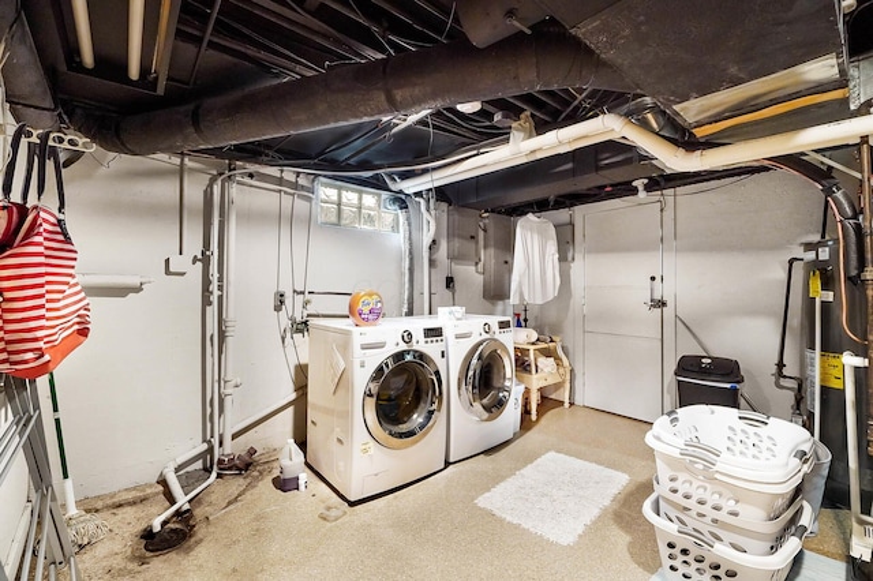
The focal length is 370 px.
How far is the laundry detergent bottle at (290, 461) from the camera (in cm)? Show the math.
Edge pixels: (290, 438), (292, 490)
Actual size ≈ 33.9 cm
Size in pixels = √((292 - 290)² + (490 - 438)²) = 52 px
Distance from the camera = focal length × actual size / size in pixels = 370 × 33.9 / 52 = 241.2 cm
